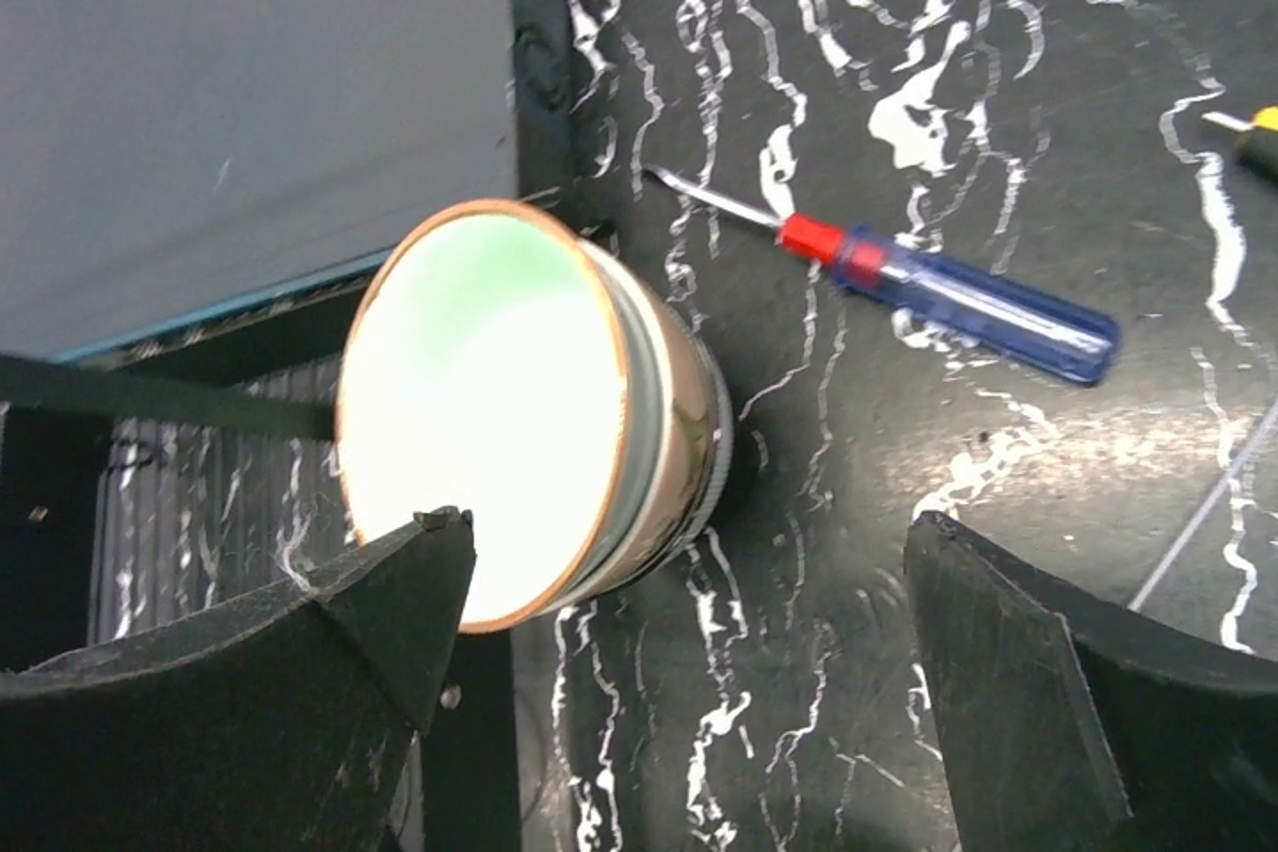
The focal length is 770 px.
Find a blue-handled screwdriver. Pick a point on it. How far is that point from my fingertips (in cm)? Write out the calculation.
Where the fingertips would meet: pixel (682, 525), depth ≈ 14.9 cm
Blue-handled screwdriver: pixel (1028, 323), depth ≈ 24.4 cm
Ahead = object depth − fingertip depth = 24.4 − 14.9 = 9.5 cm
Right of the fingertips ≈ 10.5 cm
Down from the fingertips ≈ -5.3 cm
Total distance = √(ahead² + right² + down²) = √(9.5² + 10.5² + (-5.3)²) = 15.1 cm
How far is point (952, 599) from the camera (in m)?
0.119
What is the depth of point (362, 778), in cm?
10.3
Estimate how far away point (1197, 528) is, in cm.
23.0
